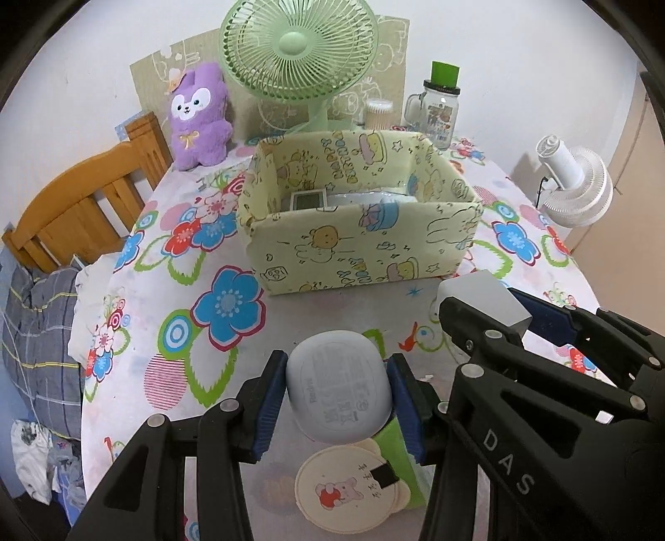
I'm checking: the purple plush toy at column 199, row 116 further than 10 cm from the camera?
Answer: Yes
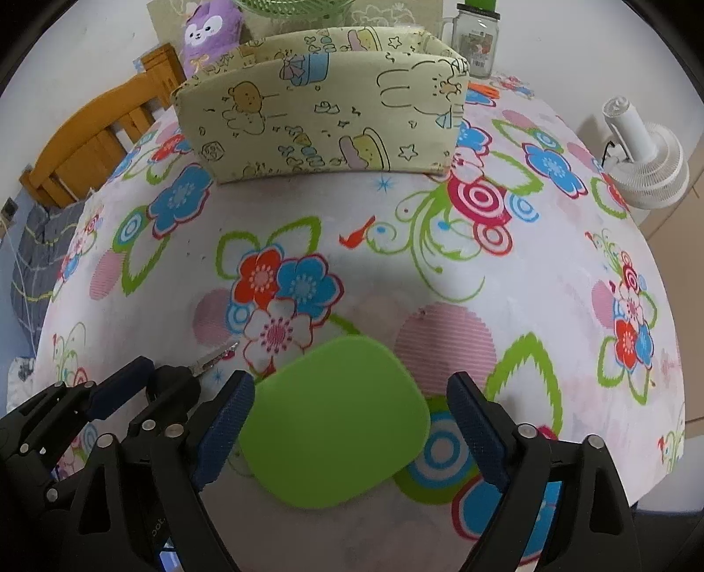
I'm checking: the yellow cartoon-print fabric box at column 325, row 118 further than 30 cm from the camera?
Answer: No
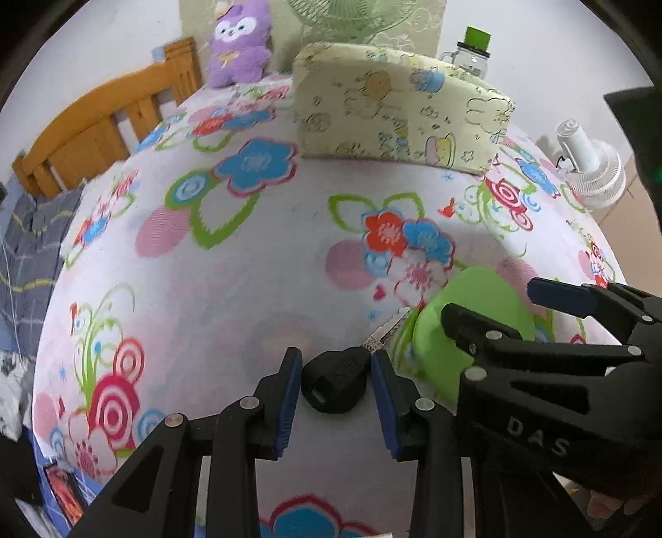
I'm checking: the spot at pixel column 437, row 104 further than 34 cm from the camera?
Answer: No
